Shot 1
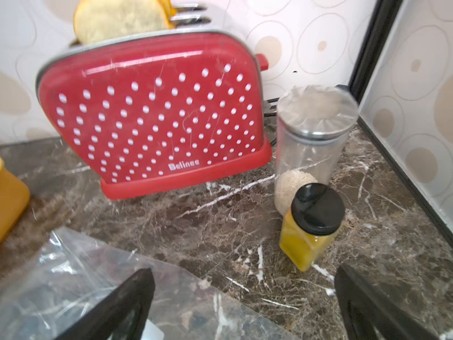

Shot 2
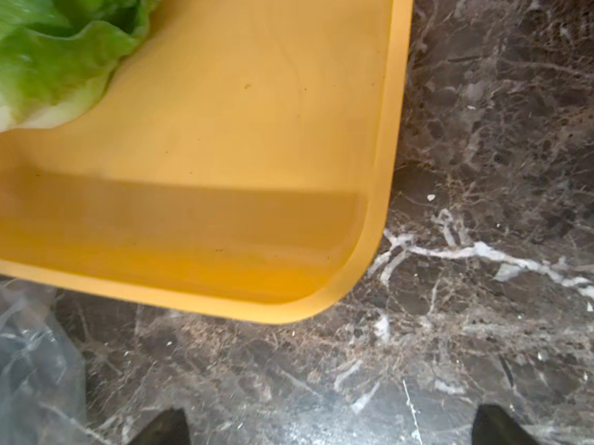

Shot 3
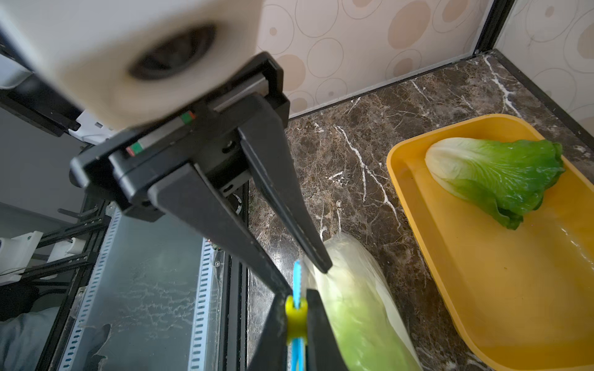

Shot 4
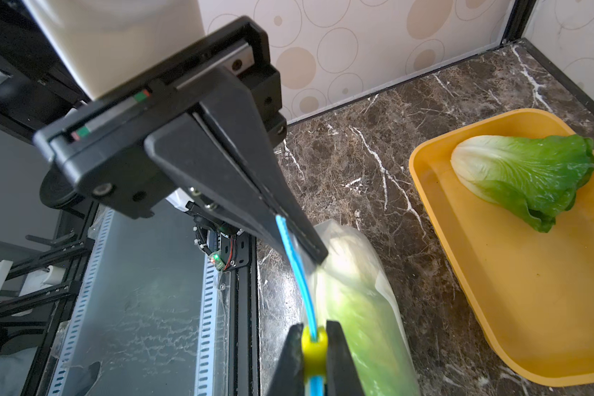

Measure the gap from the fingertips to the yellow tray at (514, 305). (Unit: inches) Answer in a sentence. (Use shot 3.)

I'd put it at 16.6 in.

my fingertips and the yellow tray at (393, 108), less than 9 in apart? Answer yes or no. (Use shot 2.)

yes

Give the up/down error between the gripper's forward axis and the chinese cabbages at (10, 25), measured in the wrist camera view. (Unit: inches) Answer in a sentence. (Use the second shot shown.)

Nudge it 3.7 in up.

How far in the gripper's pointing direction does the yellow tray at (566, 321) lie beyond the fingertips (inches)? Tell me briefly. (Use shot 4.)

6.6 in or so.

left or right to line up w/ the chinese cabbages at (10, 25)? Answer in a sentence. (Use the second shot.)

Pretty sure it's left.

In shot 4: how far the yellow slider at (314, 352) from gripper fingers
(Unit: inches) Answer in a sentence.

The gap is 0.7 in.

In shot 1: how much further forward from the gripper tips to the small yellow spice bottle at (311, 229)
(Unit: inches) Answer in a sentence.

The small yellow spice bottle at (311, 229) is 2.3 in ahead.

